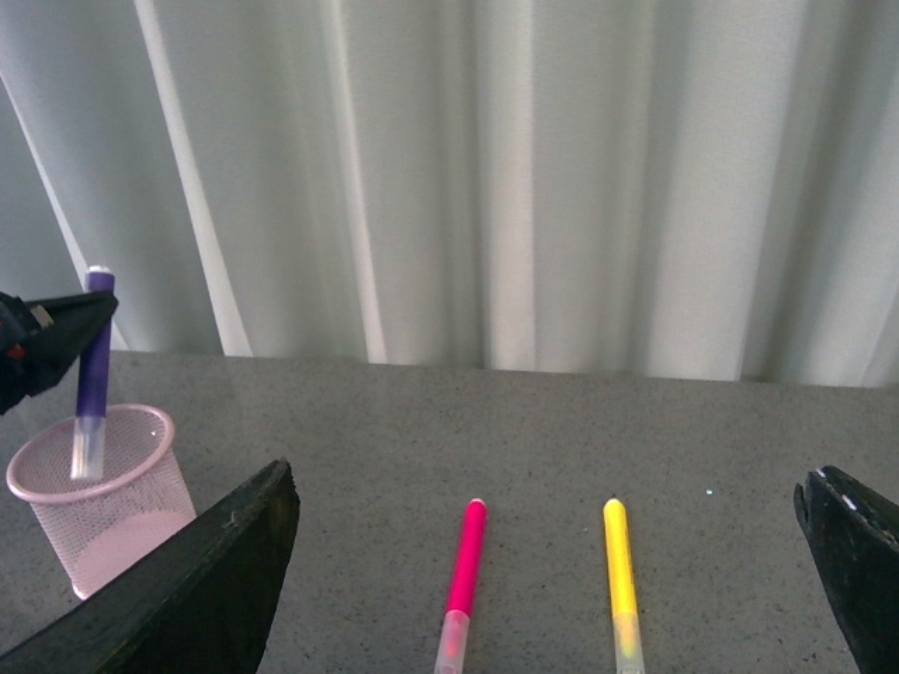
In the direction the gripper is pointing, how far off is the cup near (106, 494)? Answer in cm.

~16.9 cm

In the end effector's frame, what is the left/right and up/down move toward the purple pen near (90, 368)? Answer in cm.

left 23.4 cm and down 12.9 cm

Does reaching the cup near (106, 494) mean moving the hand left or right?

left

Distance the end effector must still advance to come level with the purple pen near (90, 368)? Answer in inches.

~9.1 in

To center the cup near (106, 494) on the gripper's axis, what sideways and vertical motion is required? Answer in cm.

left 20.3 cm and down 16.5 cm

